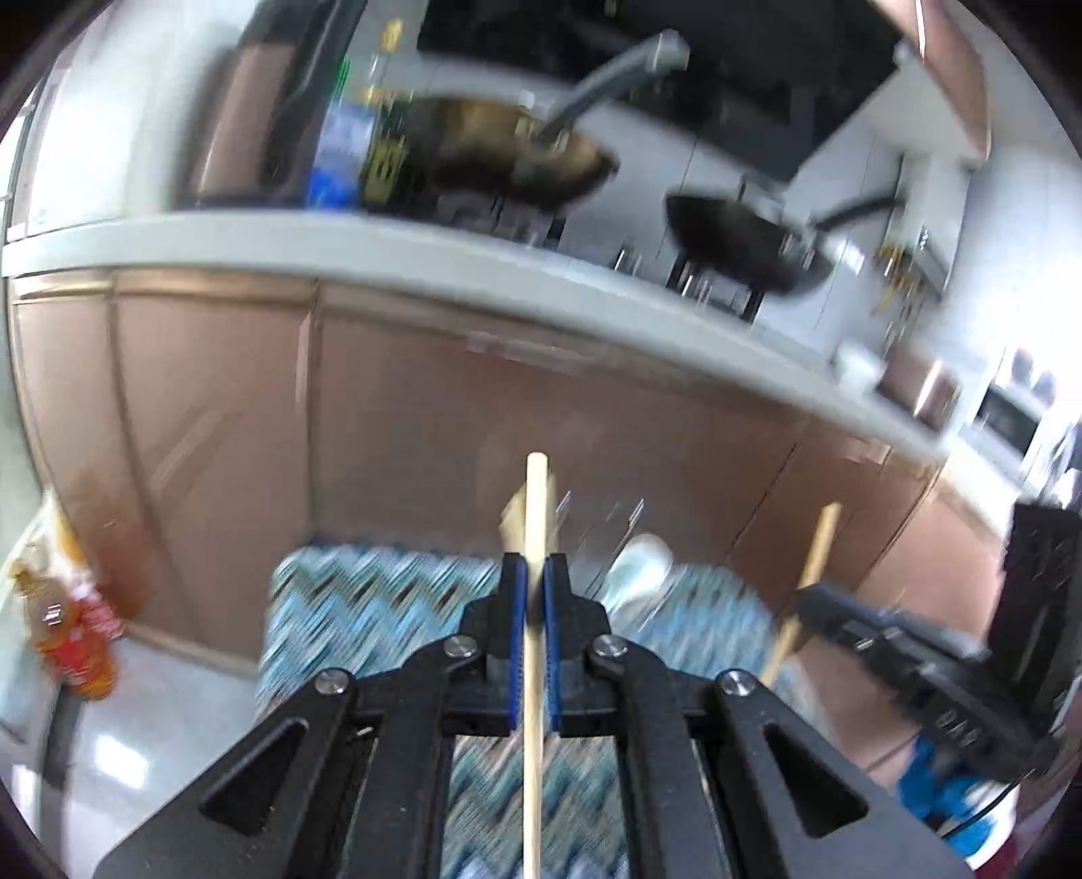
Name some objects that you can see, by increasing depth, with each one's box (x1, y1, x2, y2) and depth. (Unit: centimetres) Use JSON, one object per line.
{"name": "frying pan", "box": [404, 30, 688, 212], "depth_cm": 39.4}
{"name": "frying pan", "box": [666, 192, 904, 320], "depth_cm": 51.3}
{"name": "cooking oil bottle", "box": [360, 19, 412, 210], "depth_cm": 57.9}
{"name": "gas stove", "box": [427, 193, 563, 249], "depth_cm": 58.4}
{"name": "white bowl", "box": [832, 341, 887, 394], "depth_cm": 95.2}

